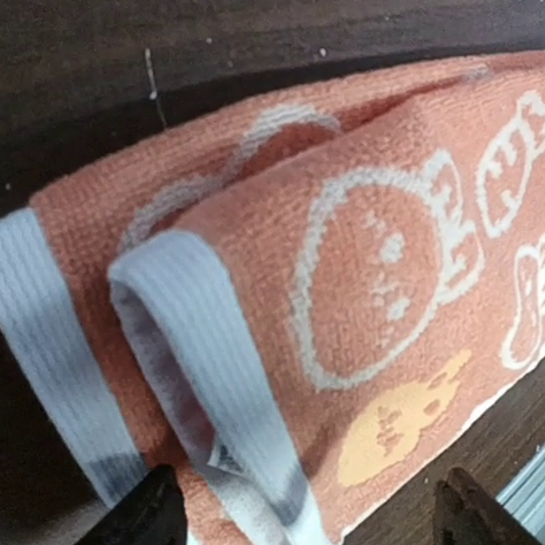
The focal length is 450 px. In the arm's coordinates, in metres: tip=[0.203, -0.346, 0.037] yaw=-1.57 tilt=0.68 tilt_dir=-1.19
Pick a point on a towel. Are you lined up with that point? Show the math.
Towel: pixel (352, 254)
Spot straight below the gripper: (302, 485)
Gap right in the image ~ 0.008 m
Gap up in the image ~ 0.053 m
Image right, in the arm's axes = (cos(yaw), sin(yaw)) = (cos(-1.57), sin(-1.57)) = (0.001, -1.000)
Image up, in the arm's axes = (-sin(yaw), cos(yaw)) = (1.000, 0.001)
Move = gap right * image right + gap up * image up = 0.008 * (0.001, -1.000) + 0.053 * (1.000, 0.001) = (0.053, -0.008) m
New position = tip + move = (0.203, -0.346) + (0.053, -0.008) = (0.256, -0.354) m
Length of the move = sqrt(0.053**2 + (-0.008)**2) = 0.054 m
Lined up (within 0.02 m)? 0.054 >= 0.02, so no
